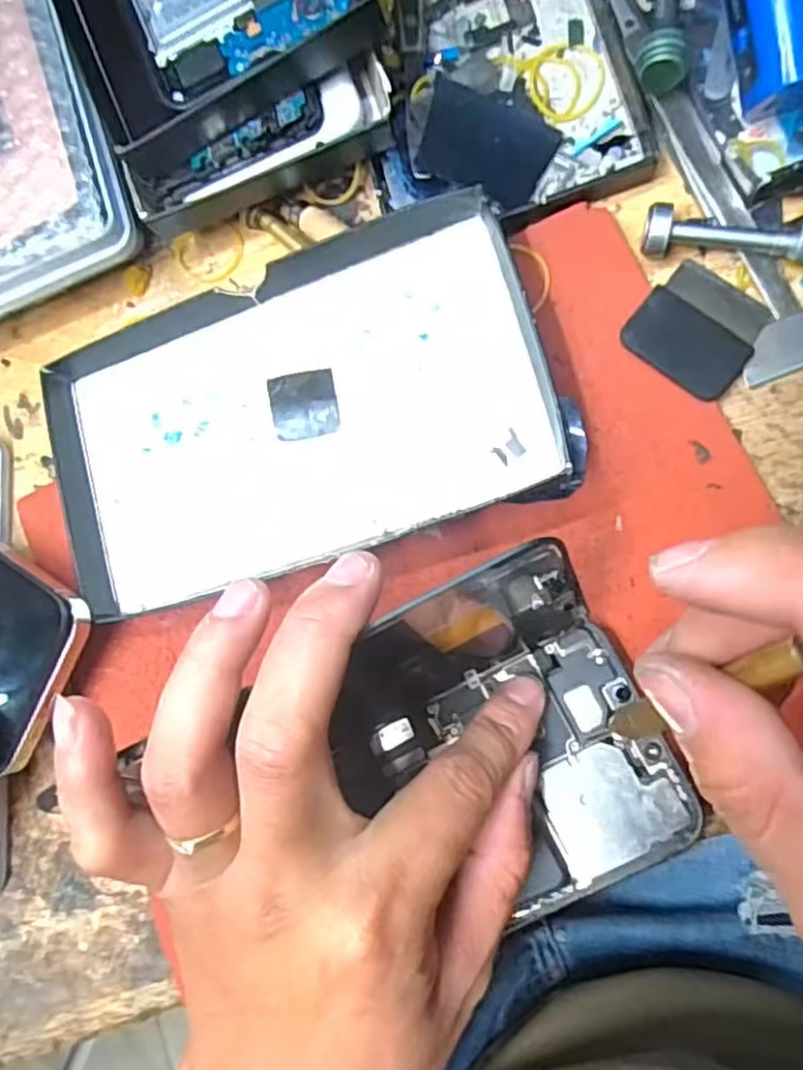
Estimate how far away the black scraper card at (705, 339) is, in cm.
24.1
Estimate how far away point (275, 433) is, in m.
0.248
